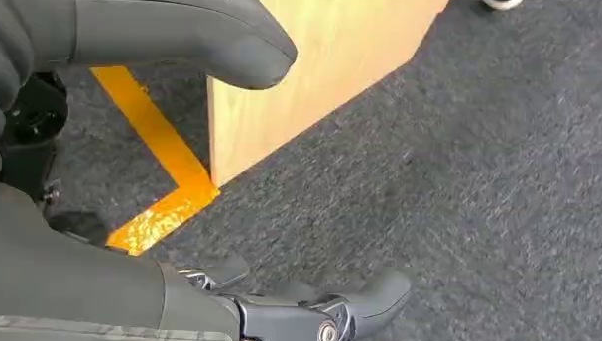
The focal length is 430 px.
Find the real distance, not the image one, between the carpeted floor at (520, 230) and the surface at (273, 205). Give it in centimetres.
48.1 cm

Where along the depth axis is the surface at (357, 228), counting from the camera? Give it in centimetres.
I'd say 77.6 cm.

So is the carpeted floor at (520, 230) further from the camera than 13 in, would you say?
Yes.

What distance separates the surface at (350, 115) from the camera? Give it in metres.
Close to 0.871 m.

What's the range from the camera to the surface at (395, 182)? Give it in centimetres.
The surface at (395, 182) sits about 82.7 cm away.

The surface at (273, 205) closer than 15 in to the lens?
No.

